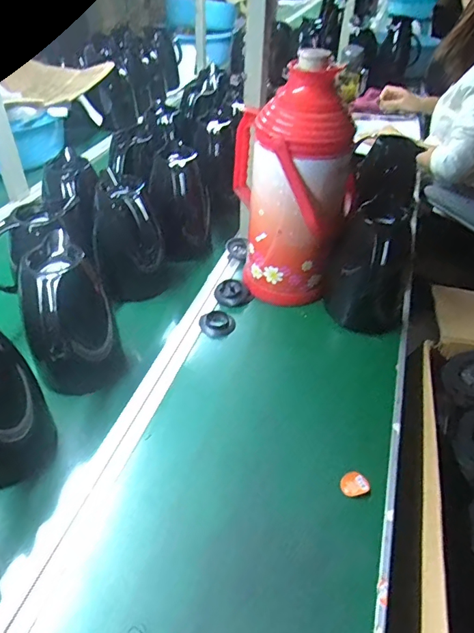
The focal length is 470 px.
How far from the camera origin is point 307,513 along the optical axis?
573 millimetres

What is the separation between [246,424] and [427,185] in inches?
34.58

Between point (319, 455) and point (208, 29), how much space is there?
1887 mm

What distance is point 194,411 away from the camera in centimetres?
67.4

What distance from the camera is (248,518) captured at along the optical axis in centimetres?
56.4

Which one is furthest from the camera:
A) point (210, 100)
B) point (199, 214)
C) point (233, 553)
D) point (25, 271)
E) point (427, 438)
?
point (210, 100)

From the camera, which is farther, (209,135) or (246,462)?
(209,135)

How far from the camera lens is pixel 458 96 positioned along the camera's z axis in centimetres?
111.4

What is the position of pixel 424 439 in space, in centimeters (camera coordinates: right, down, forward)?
(28.0, 18.3, 69.8)

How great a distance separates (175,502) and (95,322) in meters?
0.262

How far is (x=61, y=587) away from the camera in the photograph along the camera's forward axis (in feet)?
1.599

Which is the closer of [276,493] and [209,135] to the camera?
[276,493]

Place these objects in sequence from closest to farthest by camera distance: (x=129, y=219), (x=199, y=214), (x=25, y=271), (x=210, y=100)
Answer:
(x=25, y=271) → (x=129, y=219) → (x=199, y=214) → (x=210, y=100)

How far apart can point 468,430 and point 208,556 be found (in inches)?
16.89

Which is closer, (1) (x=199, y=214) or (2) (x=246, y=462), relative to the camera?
(2) (x=246, y=462)

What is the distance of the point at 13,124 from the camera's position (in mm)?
1089

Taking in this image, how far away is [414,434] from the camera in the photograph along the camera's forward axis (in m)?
0.694

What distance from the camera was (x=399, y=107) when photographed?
1.473 meters

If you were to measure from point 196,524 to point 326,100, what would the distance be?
1.928 ft

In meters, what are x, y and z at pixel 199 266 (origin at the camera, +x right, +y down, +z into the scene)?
(-0.073, -0.097, 0.906)

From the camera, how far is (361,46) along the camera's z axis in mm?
1585

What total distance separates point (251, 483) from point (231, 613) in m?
0.152

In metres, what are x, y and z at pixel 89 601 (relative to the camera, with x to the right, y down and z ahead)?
(-0.151, 0.291, 0.479)
